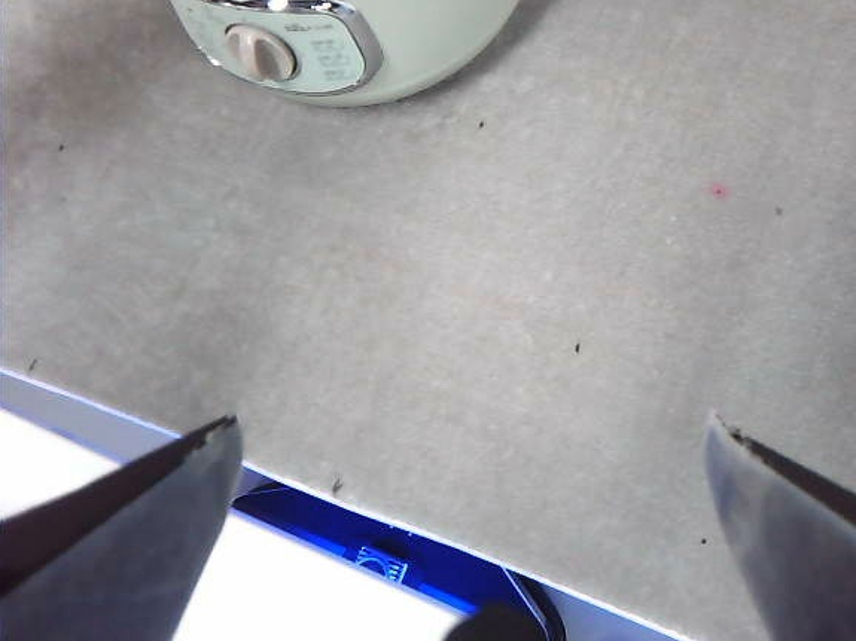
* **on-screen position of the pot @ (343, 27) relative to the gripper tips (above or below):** above
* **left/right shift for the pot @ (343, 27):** left 76 millimeters
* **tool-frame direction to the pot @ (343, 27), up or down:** up
